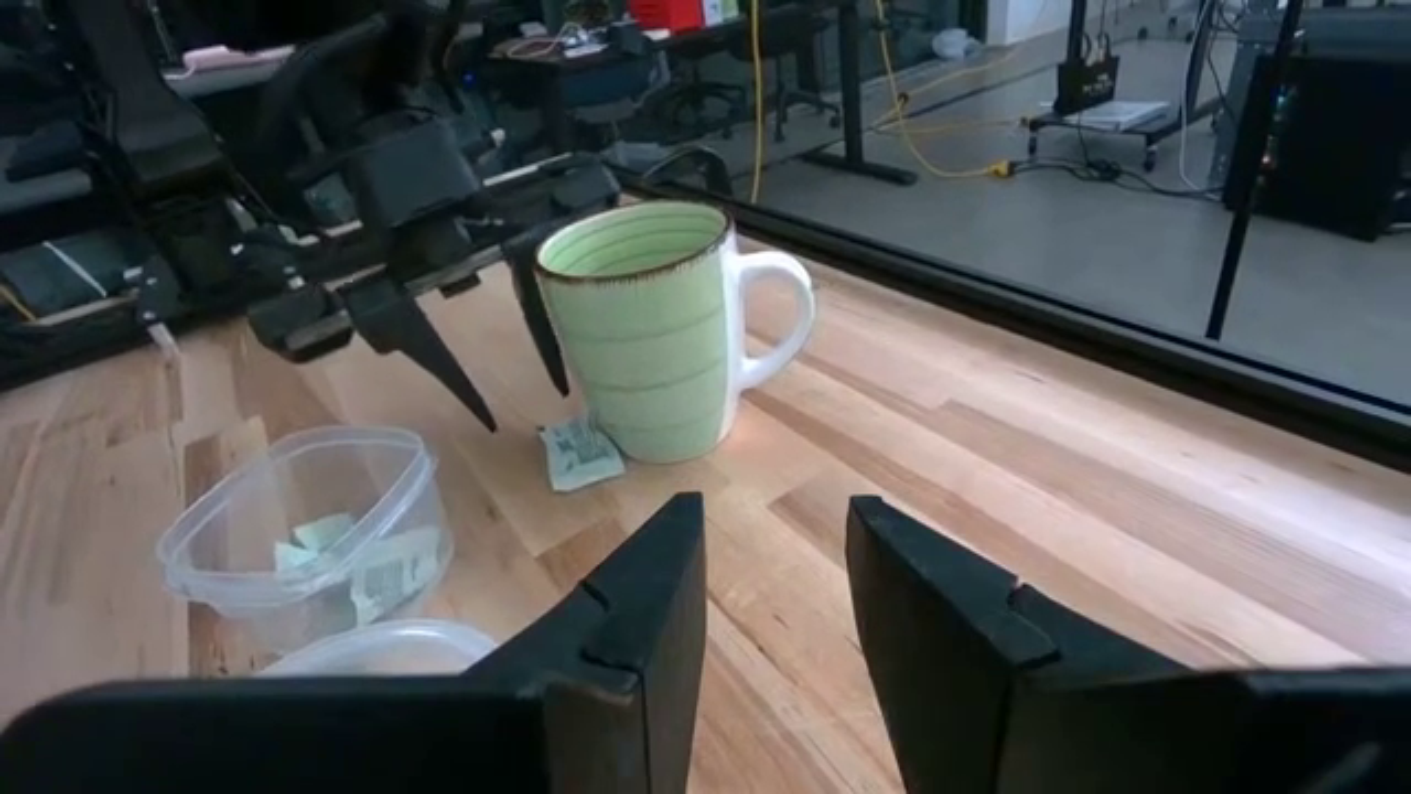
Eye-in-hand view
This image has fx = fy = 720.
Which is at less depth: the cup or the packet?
Closer: the cup

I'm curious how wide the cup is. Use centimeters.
About 11.3cm across.

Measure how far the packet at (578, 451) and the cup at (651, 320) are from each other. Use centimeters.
Best guess: 9.8cm.

